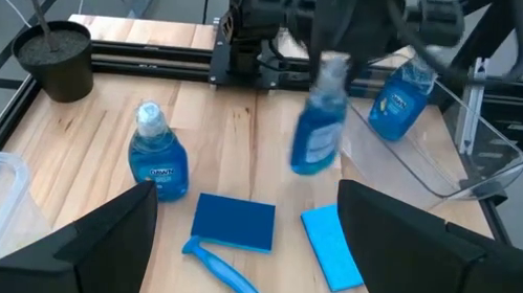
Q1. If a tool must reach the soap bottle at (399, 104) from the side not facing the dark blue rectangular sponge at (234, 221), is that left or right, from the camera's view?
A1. right

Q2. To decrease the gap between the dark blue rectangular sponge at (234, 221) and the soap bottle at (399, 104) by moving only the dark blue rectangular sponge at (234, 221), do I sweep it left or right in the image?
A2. right

